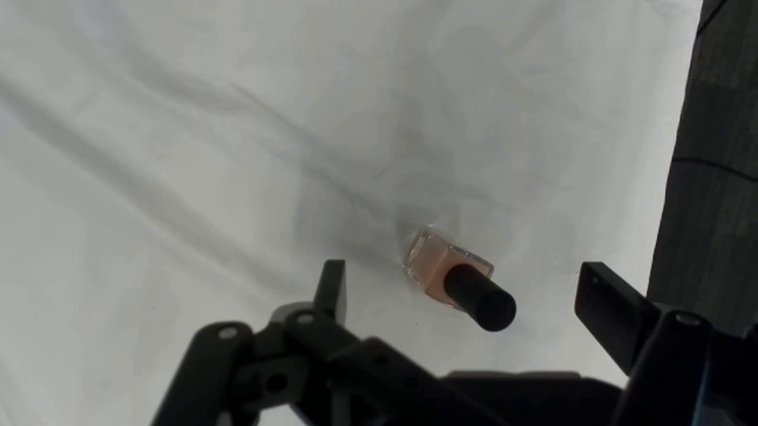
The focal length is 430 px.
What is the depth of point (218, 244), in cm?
22.0
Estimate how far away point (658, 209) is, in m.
0.270
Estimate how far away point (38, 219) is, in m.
0.201
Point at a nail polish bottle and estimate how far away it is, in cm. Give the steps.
Location: (451, 273)
Edge pixels: (447, 305), (477, 256)
Size in the image = sqrt((477 - 447)^2 + (305 - 256)^2) = 57 px
True size: about 2.7 cm
Distance = focal length * true size / size in the image = 430 * 2.7 / 57 = 20.4 cm
